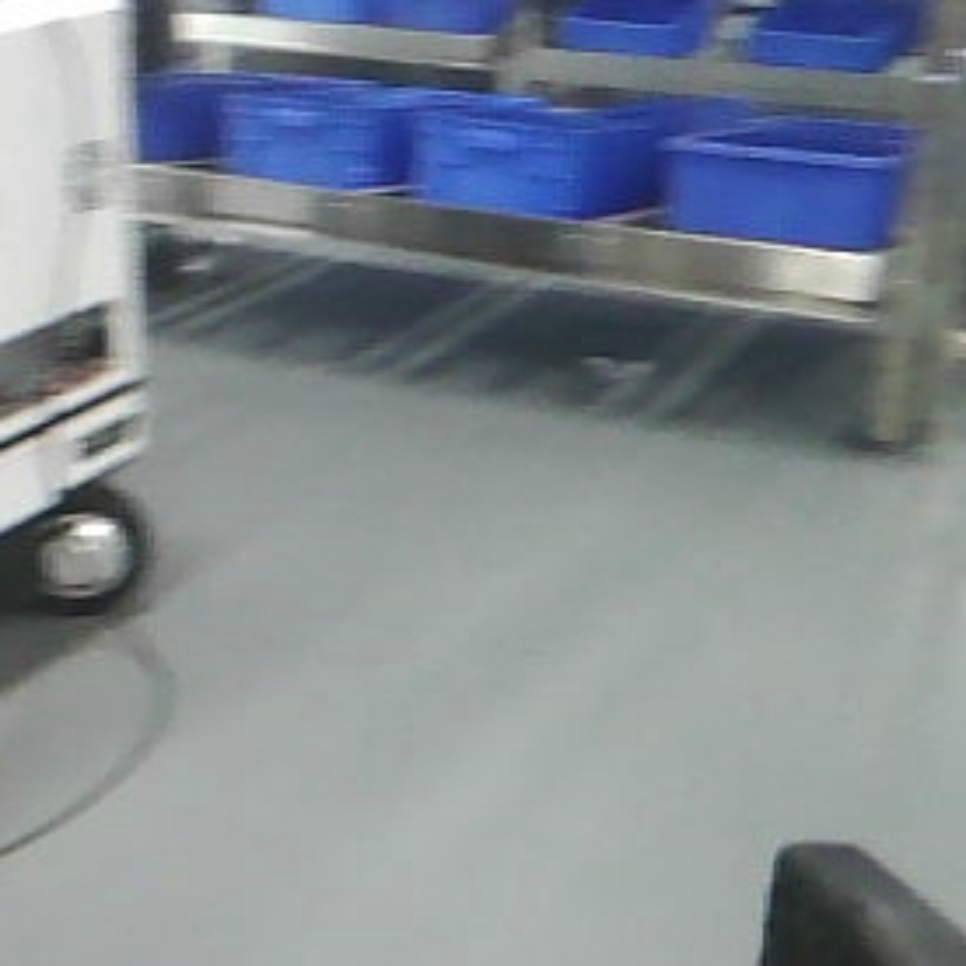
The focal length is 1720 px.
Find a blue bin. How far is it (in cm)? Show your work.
Pixel: (782, 180)
Endpoints: (668, 168), (901, 189)
Size in pixels = sqrt((901 - 668)**2 + (189 - 168)**2) = 234 px
Real size ~ 36.4 cm
Depth = focal length * real size / size in pixels = 1720 * 36.4 / 234 = 267.6 cm
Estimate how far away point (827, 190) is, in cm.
269.5
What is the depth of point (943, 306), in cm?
284.0
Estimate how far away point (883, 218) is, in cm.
271.8
